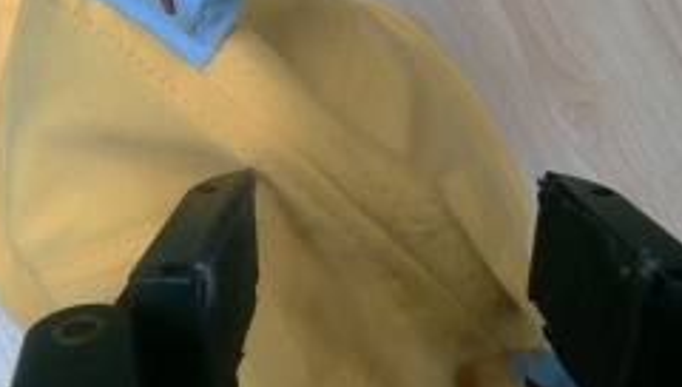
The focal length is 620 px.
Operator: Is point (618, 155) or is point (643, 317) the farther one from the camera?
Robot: point (618, 155)
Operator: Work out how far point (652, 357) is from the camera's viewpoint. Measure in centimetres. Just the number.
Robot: 7.4
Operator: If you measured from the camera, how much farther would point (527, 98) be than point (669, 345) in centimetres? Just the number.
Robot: 18.2
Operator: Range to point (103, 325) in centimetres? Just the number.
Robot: 6.9
